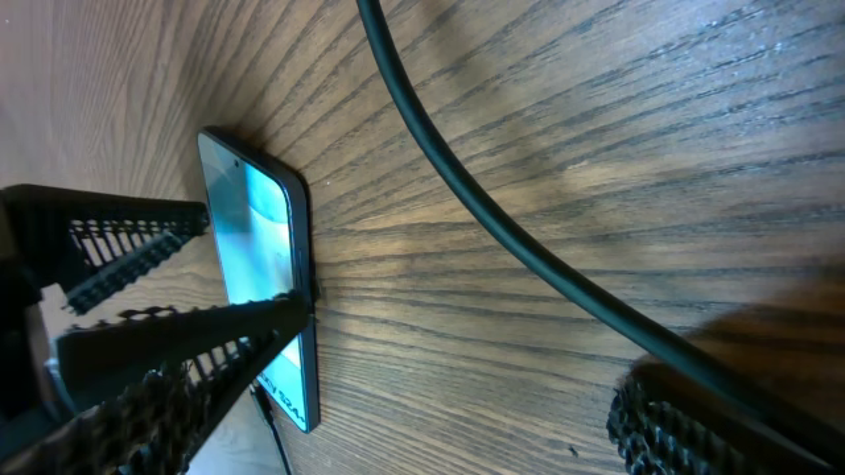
Prompt: Estimate the sideways and vertical offset of the phone at pixel (254, 186) from the gripper's line of sight. Measure in mm. No need to be exact. Format: JSON Positive means left and down.
Response: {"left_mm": 67, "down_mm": -17}

Prompt: how far in front of the tool tip is the phone at pixel (254, 186), along the approach
Measure in mm. No need to be exact. Format: JSON
Response: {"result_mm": 92}

